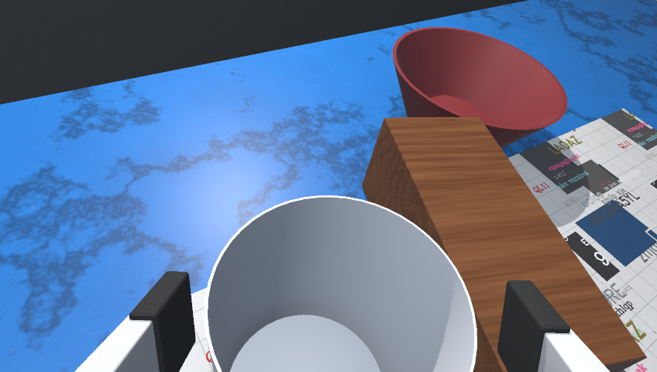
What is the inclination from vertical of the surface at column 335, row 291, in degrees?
2°
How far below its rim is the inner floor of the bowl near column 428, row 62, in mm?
64 millimetres
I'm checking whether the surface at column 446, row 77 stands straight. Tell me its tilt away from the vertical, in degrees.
28°
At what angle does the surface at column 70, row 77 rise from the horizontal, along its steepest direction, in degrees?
90°
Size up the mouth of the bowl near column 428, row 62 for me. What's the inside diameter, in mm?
167 millimetres
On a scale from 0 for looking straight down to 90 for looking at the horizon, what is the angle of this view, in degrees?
43°
